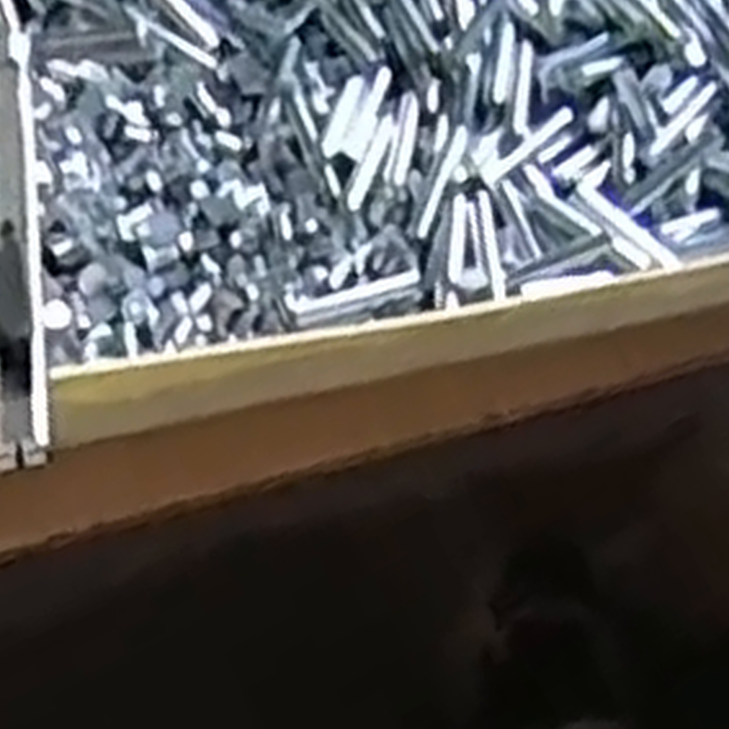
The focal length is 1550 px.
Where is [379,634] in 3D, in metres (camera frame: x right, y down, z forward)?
(0.008, 0.135, 0.793)

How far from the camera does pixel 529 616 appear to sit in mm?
857

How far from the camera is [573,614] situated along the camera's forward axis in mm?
846

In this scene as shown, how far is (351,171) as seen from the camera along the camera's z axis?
1.099 ft

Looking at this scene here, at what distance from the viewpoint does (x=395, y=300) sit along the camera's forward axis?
0.319 m

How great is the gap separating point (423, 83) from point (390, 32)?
0.017 m

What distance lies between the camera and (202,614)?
79.5 centimetres

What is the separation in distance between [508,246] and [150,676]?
20.47 inches

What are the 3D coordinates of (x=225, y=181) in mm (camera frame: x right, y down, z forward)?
(-30, -40, 340)

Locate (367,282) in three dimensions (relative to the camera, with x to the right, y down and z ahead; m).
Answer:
(0.001, -0.017, 0.321)

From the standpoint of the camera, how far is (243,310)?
1.050 feet

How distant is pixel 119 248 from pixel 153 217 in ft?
0.036

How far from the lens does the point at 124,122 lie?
35.0 cm

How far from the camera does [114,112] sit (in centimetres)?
35.1

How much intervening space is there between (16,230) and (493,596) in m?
0.612

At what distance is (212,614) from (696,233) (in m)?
0.502

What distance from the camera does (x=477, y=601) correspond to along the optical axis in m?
0.892
